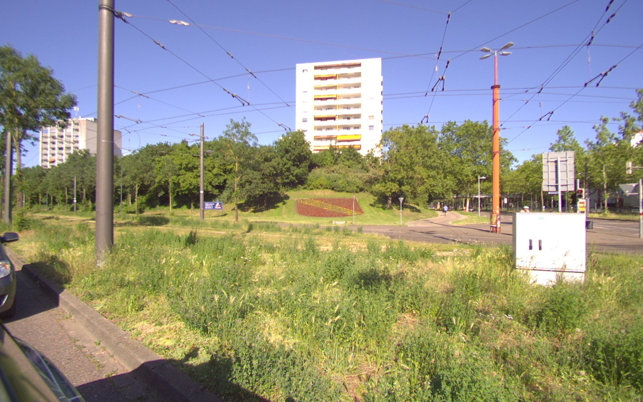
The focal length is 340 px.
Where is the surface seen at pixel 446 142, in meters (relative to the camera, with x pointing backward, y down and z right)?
(-72.80, -12.22, 26.80)

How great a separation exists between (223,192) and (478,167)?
49.9 meters

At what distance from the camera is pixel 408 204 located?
56604 mm

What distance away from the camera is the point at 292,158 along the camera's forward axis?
170 ft

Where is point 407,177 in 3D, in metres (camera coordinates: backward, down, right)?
(-46.34, -3.09, 11.75)

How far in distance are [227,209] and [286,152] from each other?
1258 centimetres

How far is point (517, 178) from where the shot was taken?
260ft

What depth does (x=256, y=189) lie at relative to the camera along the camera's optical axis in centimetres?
4309

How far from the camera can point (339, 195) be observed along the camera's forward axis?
173 ft

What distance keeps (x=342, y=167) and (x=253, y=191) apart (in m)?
19.6

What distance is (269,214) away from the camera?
45.4 metres

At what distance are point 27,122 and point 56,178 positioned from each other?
52.3 meters

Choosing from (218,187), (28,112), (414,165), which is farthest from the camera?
(218,187)

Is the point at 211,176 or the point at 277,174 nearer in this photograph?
the point at 277,174

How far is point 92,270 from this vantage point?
21.4 feet

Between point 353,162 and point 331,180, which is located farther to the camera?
point 353,162

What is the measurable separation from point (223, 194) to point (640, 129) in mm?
54372

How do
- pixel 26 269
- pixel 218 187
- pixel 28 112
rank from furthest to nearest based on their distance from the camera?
pixel 218 187, pixel 28 112, pixel 26 269

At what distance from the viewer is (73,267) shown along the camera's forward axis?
6.46 meters

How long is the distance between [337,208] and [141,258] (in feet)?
132

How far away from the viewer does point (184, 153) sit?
5429cm

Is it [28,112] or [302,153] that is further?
[302,153]

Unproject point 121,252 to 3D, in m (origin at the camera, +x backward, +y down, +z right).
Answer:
(-7.93, 1.17, -4.73)
